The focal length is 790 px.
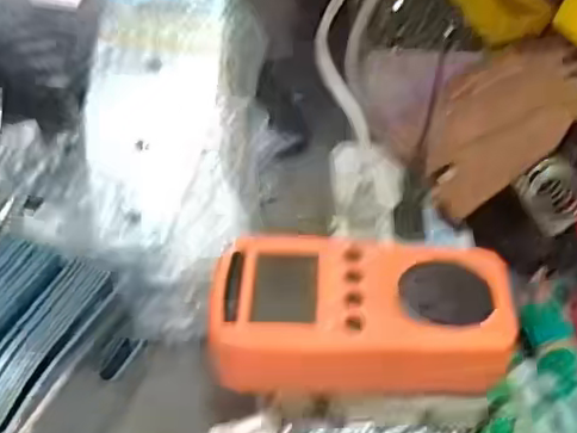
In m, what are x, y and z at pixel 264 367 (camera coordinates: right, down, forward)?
(-0.010, 0.063, 0.327)

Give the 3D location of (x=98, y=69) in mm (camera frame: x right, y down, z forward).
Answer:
(-89, -69, 381)

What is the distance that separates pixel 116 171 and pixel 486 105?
0.201 metres

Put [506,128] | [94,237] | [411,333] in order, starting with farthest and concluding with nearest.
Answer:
[506,128]
[94,237]
[411,333]

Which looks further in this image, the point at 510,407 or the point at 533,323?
the point at 533,323

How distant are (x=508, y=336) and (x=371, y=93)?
194 mm

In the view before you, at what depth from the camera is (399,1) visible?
21.05 inches

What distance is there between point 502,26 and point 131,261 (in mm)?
274

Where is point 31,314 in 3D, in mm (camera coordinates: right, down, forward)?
(-108, 41, 339)

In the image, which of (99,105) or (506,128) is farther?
(506,128)

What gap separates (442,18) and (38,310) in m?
0.323

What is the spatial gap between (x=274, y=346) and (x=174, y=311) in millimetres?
78

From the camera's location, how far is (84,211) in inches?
14.52

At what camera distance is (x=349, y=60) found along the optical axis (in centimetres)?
45.4

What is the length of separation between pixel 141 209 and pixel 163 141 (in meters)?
0.033

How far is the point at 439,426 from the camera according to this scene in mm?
348

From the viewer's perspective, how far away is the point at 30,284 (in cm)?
35.1

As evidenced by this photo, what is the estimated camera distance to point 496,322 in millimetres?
328

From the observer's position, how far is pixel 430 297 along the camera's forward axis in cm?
33.5

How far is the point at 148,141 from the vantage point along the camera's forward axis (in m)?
0.368

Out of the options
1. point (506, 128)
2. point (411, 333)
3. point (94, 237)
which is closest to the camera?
point (411, 333)

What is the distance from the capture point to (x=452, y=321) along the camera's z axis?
328 mm

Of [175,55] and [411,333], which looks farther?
[175,55]
